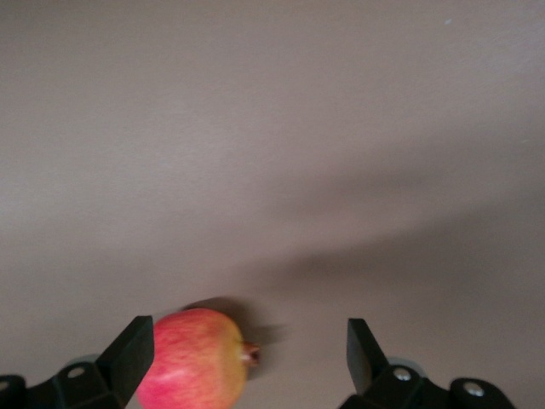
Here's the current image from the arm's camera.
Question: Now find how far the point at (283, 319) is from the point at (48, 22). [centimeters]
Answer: 29.6 cm

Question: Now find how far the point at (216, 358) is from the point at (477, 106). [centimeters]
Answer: 24.8 cm

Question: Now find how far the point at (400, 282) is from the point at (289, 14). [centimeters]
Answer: 21.6 cm

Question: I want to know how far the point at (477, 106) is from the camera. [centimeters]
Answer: 23.0 cm

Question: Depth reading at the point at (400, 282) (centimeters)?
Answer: 25.4 cm

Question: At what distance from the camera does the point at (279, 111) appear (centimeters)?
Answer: 24.4 cm

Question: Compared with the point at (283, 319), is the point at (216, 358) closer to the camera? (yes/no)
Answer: yes

